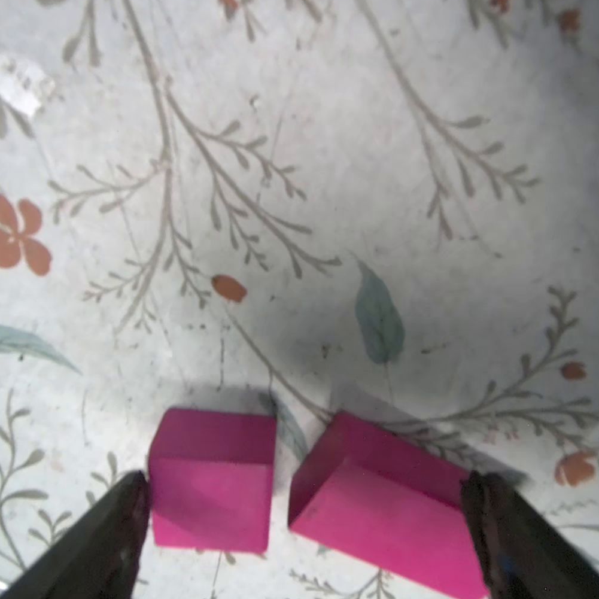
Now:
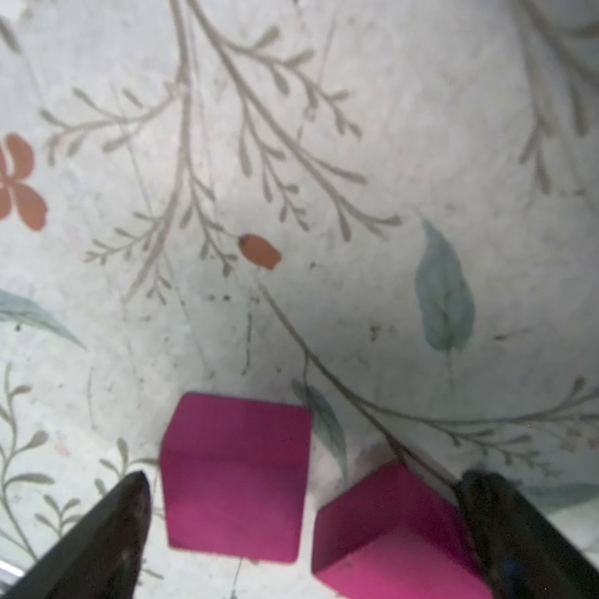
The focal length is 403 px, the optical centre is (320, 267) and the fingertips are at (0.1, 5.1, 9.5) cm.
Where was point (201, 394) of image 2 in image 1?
[182, 409]
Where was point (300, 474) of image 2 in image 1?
[268, 475]
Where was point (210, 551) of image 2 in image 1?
[192, 547]
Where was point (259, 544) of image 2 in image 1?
[235, 537]
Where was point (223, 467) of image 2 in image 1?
[202, 472]
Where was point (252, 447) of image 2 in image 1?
[226, 452]
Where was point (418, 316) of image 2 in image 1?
[359, 336]
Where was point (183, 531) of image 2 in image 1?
[167, 532]
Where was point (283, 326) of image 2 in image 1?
[251, 348]
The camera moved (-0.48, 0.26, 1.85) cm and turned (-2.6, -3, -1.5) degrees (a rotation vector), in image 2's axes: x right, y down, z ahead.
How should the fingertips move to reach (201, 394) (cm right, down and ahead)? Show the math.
Match in image 1: (182, 409)
Lens distortion: small, but non-square pixels can throw off triangulation
Depth by eye ≈ 9.0 cm
Right of the camera ≈ -2.6 cm
Down from the camera ≈ 2.6 cm
Offset = (right, down, depth) − fingertips = (-2.6, 2.6, 9.0) − (0.1, 5.1, 9.5) = (-2.7, -2.5, -0.5) cm
Between the fingers? no
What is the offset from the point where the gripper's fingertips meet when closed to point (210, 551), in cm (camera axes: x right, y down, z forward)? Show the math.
Match in image 1: (192, 547)
Lens distortion: small
With the camera's turn undone = (192, 547) rotated by (2.6, 3, 1.5) degrees = (212, 514)
Parallax in y = 514 − 551 = -37 px
Pixels from centre = 514 − 267 = 247 px
Depth = (focal length × move down − pixels from centre × move ahead) ÷ parallax = (403 × 0.26 − 247 × 1.85) ÷ (-37) = (104.78 − 456.95) ÷ (-37) = -352.17 ÷ (-37) = 9.5 cm
Right of the camera ≈ -2.6 cm
Down from the camera ≈ 6.3 cm
Offset = (right, down, depth) − fingertips = (-2.6, 6.3, 9.5) − (0.1, 5.1, 9.5) = (-2.7, 1.2, 0.0) cm
Between the fingers? maybe
